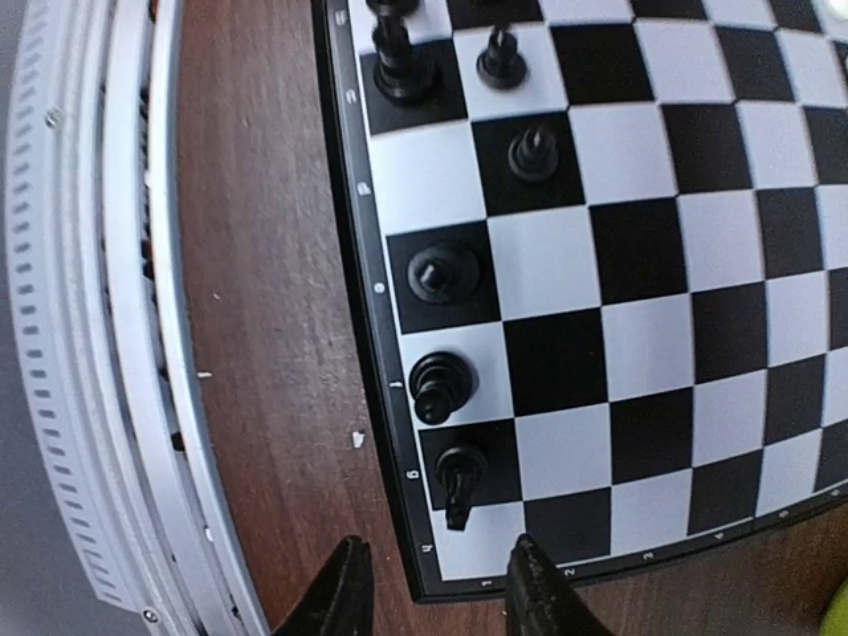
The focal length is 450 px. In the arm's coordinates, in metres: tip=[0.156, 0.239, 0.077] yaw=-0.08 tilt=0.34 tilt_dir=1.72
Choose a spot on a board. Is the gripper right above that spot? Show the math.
Board: pixel (649, 330)
Where the gripper would land: (447, 491)
Gap right in the image ≈ 0.065 m
Gap up in the image ≈ 0.044 m
Image right, in the arm's axes = (cos(yaw), sin(yaw)) = (cos(-0.08), sin(-0.08)) = (0.997, -0.080)
Image up, in the arm's axes = (-sin(yaw), cos(yaw)) = (0.080, 0.997)
Move = gap right · image right + gap up · image up = 0.065 · (0.997, -0.080) + 0.044 · (0.080, 0.997) = (0.068, 0.039) m
New position = tip + move = (0.156, 0.239) + (0.068, 0.039) = (0.224, 0.278) m
Distance to move = √(0.068² + 0.039²) = 0.078 m
Lined up (within 0.02 m)? 0.078 ≥ 0.02, so no
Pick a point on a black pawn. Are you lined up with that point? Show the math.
Black pawn: pixel (501, 66)
Where the gripper would land: (447, 491)
Gap right in the image ≈ 0.018 m
Gap up in the image ≈ 0.125 m
Image right, in the arm's axes = (cos(yaw), sin(yaw)) = (cos(-0.08), sin(-0.08)) = (0.997, -0.080)
Image up, in the arm's axes = (-sin(yaw), cos(yaw)) = (0.080, 0.997)
Move = gap right · image right + gap up · image up = 0.018 · (0.997, -0.080) + 0.125 · (0.080, 0.997) = (0.028, 0.123) m
New position = tip + move = (0.156, 0.239) + (0.028, 0.123) = (0.184, 0.362) m
Distance to move = √(0.028² + 0.123²) = 0.126 m
Lined up (within 0.02 m)? 0.126 ≥ 0.02, so no
